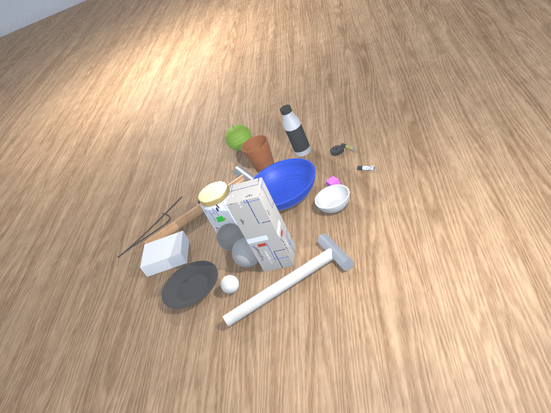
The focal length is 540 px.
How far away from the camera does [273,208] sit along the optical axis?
3.716 feet

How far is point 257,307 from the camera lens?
1.112 meters

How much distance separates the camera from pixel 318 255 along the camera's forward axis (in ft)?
3.728

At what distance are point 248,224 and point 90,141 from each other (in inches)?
50.77

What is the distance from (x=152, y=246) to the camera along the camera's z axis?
1.374 m

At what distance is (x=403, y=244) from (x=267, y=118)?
792 millimetres

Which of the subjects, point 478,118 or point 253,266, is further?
point 478,118

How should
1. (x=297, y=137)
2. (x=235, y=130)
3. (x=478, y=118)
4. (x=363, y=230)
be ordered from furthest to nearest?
(x=235, y=130), (x=297, y=137), (x=478, y=118), (x=363, y=230)

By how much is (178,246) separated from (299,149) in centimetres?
42.6

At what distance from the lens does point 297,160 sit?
1400 mm

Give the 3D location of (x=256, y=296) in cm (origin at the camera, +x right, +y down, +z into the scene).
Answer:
(-3.9, 18.4, 111.3)

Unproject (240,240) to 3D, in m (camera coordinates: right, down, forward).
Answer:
(-0.079, 0.076, 1.207)

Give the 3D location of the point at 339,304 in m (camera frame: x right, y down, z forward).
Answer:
(0.124, 0.190, 1.048)

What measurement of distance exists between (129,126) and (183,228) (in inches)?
33.40

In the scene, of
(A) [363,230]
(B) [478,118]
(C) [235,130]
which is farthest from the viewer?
(C) [235,130]

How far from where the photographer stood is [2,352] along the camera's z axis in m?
1.336

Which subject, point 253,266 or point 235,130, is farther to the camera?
point 235,130

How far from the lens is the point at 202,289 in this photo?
122.7 cm

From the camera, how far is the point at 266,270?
119.6 cm

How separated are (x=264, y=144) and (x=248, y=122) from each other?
341 millimetres

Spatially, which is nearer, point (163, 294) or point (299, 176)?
point (163, 294)

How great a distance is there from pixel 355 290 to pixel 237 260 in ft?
0.913

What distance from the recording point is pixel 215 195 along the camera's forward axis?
4.197 feet
